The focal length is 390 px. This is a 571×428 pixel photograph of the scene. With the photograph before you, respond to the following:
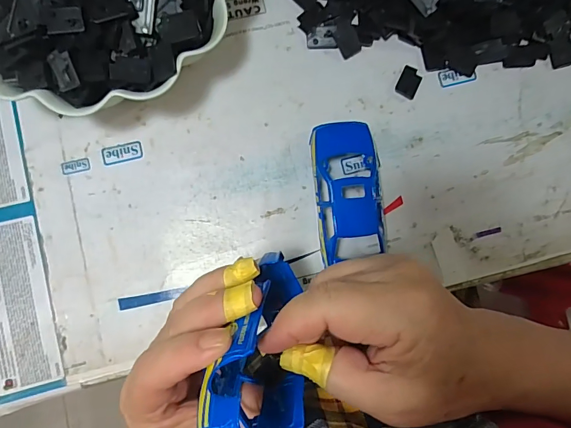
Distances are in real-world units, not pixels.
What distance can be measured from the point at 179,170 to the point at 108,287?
11.1 centimetres

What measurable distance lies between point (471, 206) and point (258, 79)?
0.213 m

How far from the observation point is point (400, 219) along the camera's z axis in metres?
0.330

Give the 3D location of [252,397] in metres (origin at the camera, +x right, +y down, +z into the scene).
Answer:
(-0.018, 0.099, 0.212)

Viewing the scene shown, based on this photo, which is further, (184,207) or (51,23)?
(184,207)

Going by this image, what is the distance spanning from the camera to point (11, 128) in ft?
1.112

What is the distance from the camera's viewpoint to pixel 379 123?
1.112 ft

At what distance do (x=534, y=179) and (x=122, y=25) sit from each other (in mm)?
345

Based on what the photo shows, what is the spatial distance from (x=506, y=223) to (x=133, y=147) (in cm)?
32.3

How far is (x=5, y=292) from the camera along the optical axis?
32.1cm

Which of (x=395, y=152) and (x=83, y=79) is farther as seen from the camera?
(x=395, y=152)

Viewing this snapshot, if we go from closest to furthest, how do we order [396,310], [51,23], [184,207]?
[396,310], [51,23], [184,207]

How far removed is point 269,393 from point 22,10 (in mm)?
296

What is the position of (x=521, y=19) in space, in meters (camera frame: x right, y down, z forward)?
(0.200, -0.165, 0.328)

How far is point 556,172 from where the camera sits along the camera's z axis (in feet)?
1.088

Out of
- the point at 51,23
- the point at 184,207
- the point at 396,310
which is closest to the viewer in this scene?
the point at 396,310

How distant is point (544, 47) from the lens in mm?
337

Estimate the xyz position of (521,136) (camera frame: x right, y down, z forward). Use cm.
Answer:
(20.5, -6.7, 33.5)

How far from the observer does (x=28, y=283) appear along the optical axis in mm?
323

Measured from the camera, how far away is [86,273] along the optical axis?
0.326m

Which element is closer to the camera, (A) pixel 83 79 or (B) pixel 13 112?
(A) pixel 83 79

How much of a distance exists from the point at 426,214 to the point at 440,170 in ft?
0.135

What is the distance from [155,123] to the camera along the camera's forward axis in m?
0.340
